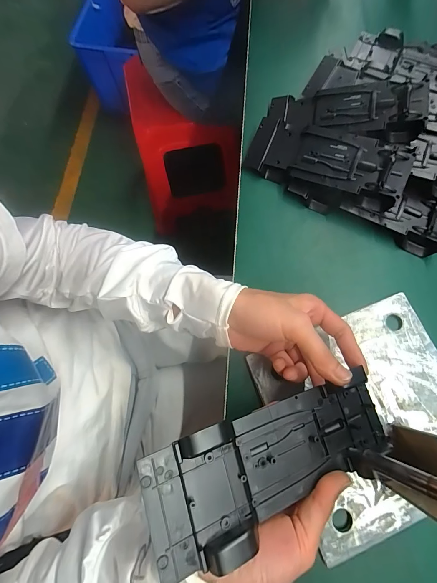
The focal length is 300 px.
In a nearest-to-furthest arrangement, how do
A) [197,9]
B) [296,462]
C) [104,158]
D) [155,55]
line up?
[296,462]
[197,9]
[155,55]
[104,158]

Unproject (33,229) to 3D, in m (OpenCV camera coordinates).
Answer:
(-0.175, -0.061, 0.304)

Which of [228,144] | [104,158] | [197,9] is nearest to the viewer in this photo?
[197,9]

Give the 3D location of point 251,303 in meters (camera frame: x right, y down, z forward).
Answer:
(0.029, 0.010, 0.245)

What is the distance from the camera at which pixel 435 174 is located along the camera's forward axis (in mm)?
323

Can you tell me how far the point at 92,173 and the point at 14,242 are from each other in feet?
5.05

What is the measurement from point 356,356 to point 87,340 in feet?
1.03

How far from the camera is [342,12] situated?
1.522 ft

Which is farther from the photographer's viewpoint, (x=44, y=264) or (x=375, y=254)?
(x=375, y=254)

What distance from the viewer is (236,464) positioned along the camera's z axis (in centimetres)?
21.0

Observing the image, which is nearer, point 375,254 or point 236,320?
point 236,320

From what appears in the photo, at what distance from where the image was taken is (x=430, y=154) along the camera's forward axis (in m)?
0.33

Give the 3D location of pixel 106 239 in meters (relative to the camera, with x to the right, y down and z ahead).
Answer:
(-0.115, -0.055, 0.326)

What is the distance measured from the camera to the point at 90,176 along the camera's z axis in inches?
64.14

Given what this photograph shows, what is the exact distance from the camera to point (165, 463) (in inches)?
7.79

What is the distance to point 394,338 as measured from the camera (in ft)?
1.02

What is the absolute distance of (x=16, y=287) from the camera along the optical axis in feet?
0.97

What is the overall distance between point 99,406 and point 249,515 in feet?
0.75

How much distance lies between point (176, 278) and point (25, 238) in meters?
0.14

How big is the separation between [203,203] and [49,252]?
2.691 feet

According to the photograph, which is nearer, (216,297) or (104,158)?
(216,297)

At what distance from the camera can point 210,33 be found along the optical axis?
559 millimetres

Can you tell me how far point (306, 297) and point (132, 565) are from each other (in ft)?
0.76
